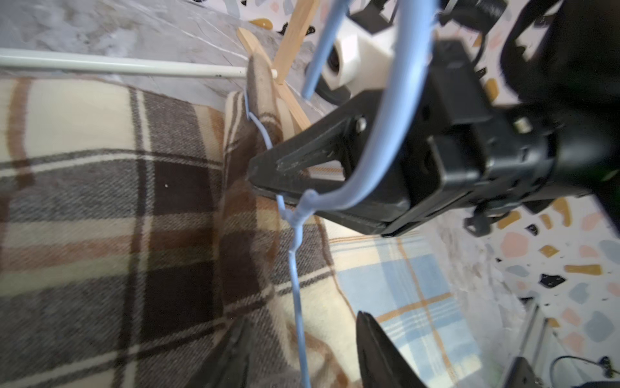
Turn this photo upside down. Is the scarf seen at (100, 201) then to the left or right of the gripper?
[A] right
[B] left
A

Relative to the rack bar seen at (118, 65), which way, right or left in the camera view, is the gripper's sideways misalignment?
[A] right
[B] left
A

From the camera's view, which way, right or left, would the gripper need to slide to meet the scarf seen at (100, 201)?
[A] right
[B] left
B

